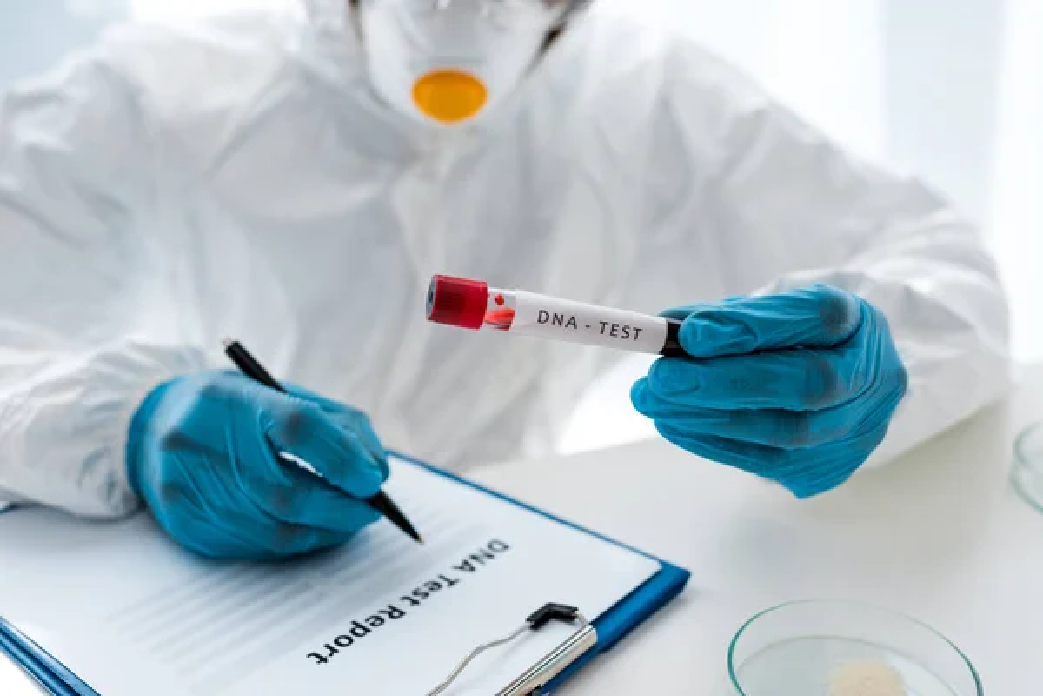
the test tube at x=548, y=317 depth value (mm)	515
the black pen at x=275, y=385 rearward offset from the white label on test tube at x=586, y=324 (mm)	106
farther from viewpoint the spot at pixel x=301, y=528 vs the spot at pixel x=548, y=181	spot at pixel x=548, y=181
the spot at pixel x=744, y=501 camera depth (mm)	655
